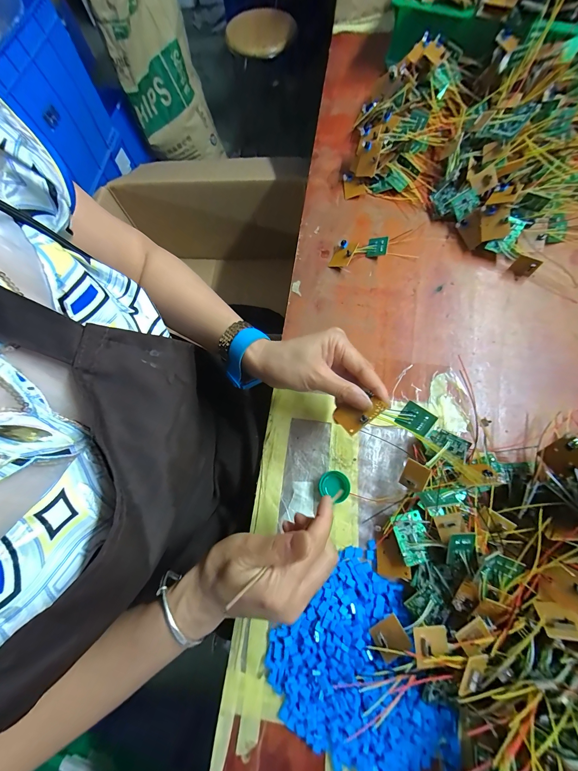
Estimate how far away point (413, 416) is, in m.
0.248
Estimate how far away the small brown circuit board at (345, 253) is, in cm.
39.8
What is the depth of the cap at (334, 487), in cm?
30.1
